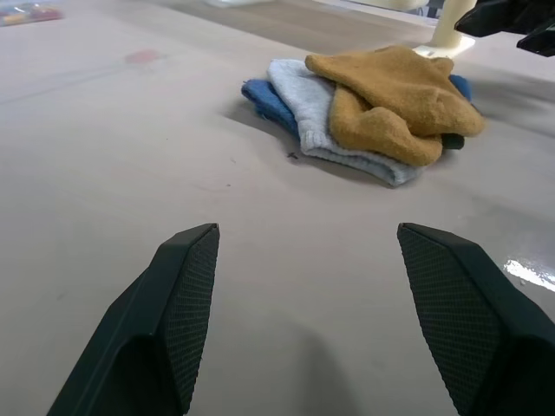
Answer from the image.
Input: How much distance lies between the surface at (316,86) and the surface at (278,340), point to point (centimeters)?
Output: 18.6cm
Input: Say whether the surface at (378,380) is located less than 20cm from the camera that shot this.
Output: yep
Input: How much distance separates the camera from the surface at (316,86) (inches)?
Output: 9.6in
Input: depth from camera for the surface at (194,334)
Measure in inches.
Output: 3.0in
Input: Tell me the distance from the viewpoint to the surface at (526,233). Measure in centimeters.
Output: 17.5cm
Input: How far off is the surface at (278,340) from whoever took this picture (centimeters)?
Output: 12.0cm
